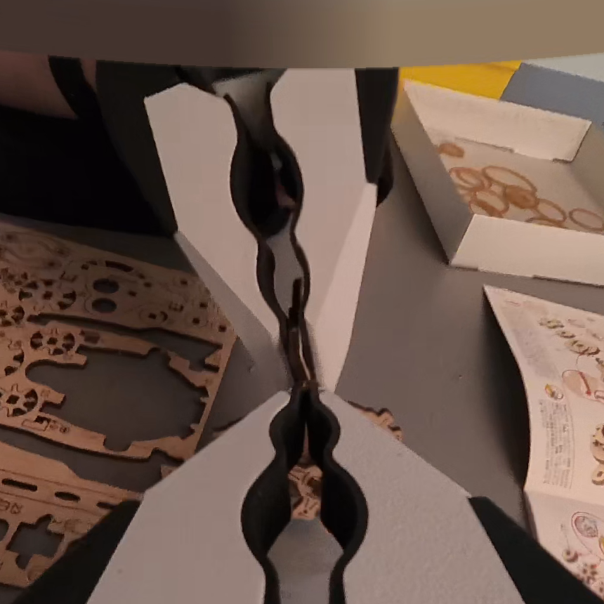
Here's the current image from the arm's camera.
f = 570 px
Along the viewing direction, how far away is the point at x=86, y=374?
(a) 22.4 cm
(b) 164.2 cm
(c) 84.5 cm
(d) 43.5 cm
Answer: (a)
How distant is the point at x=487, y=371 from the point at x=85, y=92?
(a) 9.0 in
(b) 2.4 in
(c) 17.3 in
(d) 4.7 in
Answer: (a)
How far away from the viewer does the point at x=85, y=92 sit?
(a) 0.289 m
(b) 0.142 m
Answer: (a)
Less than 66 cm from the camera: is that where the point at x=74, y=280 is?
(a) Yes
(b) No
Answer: (a)
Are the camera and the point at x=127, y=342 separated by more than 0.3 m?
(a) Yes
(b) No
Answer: (b)
